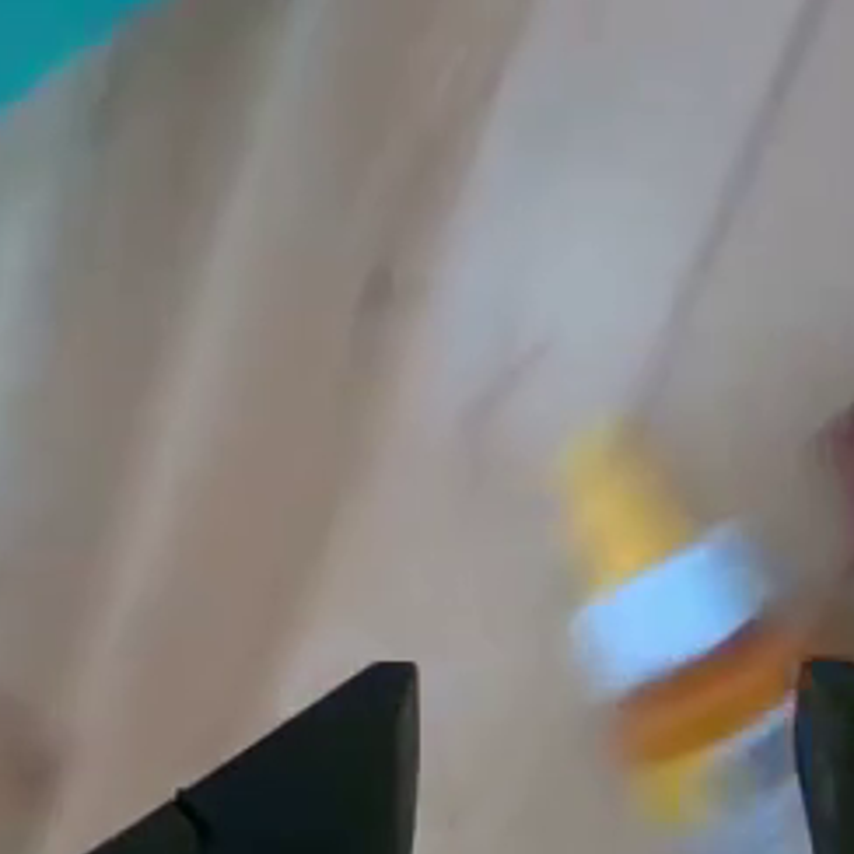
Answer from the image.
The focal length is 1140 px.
Operator: How long is the yellow cap at (631, 526) from one end to the other? Answer in centimetres.
Robot: about 2 cm
Operator: Compute the depth of the orange-bodied bottle in camera coordinates. Answer in centimetres.
Robot: about 17 cm
Operator: Is the width of the yellow cap at (631, 526) above 3 cm?
Robot: no
